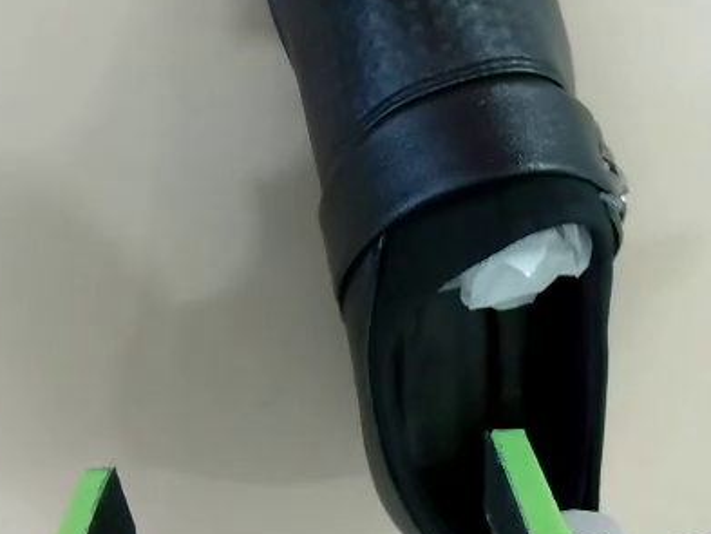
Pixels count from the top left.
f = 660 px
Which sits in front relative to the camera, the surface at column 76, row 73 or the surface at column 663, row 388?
the surface at column 76, row 73
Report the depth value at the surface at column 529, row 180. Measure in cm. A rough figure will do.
13 centimetres
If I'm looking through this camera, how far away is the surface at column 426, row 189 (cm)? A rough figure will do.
13 centimetres
